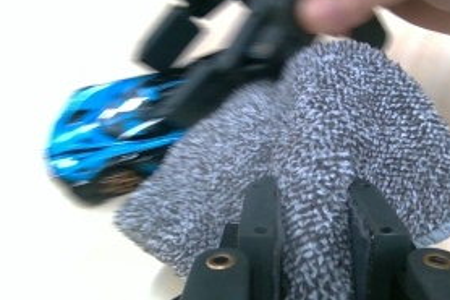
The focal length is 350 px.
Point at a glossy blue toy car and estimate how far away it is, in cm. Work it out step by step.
Pixel: (110, 141)
Opposite edges: (45, 155), (170, 128)
Size in the image = sqrt((170 - 45)^2 + (155 - 128)^2) = 128 px
Physical size ≈ 6.7 cm
Depth = focal length * physical size / size in the image = 350 * 6.7 / 128 = 18.3 cm
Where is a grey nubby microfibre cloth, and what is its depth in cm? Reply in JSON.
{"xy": [327, 127], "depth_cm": 9.1}
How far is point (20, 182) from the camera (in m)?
0.195
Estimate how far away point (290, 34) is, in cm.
14.9
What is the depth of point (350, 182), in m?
0.082
